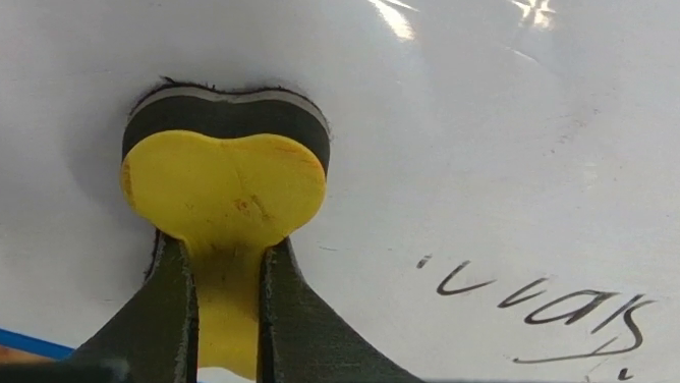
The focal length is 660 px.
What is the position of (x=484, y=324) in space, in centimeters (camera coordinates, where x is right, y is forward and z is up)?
(3.8, 18.6, -3.5)

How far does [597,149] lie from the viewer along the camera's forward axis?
152 millimetres

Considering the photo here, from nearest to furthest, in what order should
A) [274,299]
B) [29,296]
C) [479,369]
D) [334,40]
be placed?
1. [274,299]
2. [334,40]
3. [29,296]
4. [479,369]

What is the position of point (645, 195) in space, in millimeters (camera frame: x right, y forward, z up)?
(69, 163, 0)

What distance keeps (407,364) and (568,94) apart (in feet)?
0.295

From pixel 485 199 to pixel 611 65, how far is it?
0.039 m

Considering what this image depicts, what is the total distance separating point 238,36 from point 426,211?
0.062 meters

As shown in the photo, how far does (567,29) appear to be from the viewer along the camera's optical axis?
13.2 centimetres

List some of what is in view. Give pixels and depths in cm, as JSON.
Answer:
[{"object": "yellow eraser", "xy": [226, 175], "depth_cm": 11.6}, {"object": "handwriting", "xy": [546, 311], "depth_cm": 18.7}]

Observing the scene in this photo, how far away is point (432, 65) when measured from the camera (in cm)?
13.4

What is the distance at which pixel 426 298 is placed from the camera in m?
0.176

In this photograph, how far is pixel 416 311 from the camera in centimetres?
17.9

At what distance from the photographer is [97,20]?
0.118 m

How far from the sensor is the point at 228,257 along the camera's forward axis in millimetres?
123

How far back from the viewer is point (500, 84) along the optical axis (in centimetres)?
13.9

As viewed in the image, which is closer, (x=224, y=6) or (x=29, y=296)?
(x=224, y=6)

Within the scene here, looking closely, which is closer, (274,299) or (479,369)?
(274,299)

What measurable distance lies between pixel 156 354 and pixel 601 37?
0.103 metres
